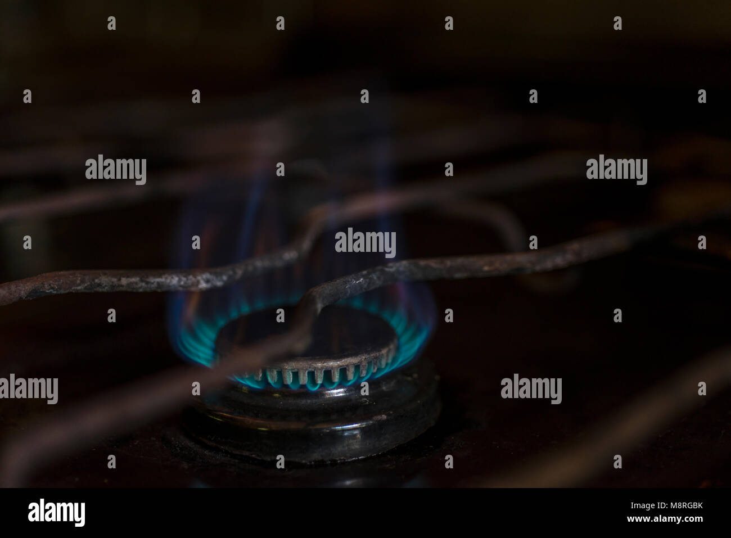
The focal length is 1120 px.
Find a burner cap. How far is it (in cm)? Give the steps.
Pixel: (326, 351)
Endpoints: (216, 345), (397, 348)
Apparent size = √((397 − 216)² + (348 − 345)²) = 181 px
True size ≈ 7.0 cm
Distance from the camera = focal length × true size / apparent size = 1120 × 7.0 / 181 = 43.3 cm
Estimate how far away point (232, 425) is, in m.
0.421
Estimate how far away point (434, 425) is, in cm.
44.1
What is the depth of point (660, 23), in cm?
63.4
